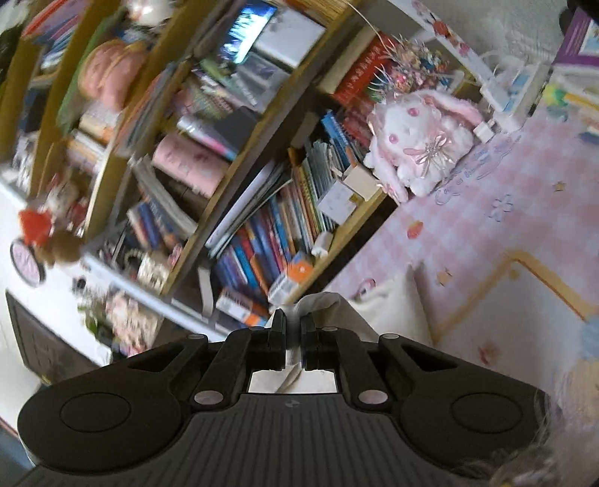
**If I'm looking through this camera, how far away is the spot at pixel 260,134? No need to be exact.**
51 cm.

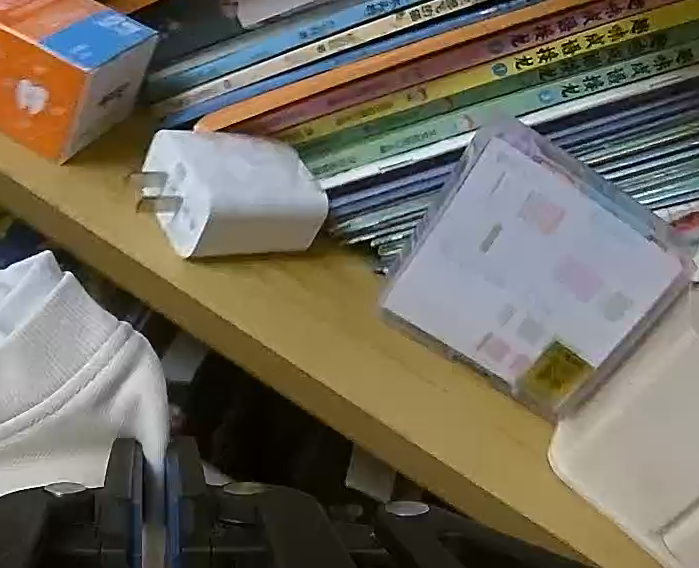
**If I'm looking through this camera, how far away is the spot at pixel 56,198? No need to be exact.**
23 cm.

